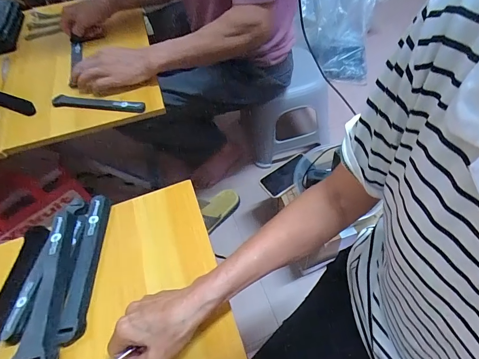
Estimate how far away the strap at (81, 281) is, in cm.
42.1
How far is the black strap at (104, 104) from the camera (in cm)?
63.1
